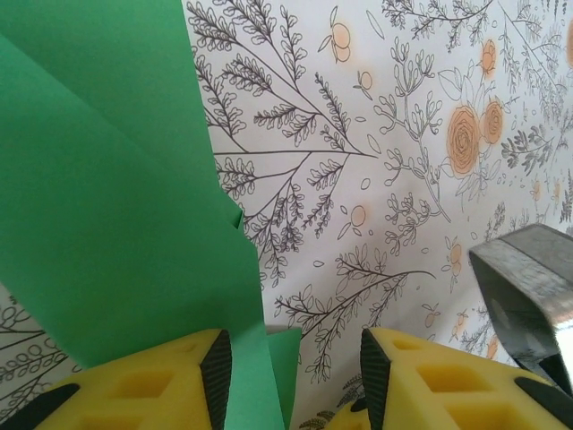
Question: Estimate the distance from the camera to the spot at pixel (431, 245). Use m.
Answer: Somewhere near 0.186 m.

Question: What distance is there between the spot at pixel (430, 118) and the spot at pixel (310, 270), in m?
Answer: I get 0.102 m.

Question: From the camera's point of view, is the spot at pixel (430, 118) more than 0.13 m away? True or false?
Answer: True.

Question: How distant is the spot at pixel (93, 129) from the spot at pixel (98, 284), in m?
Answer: Approximately 0.033 m.

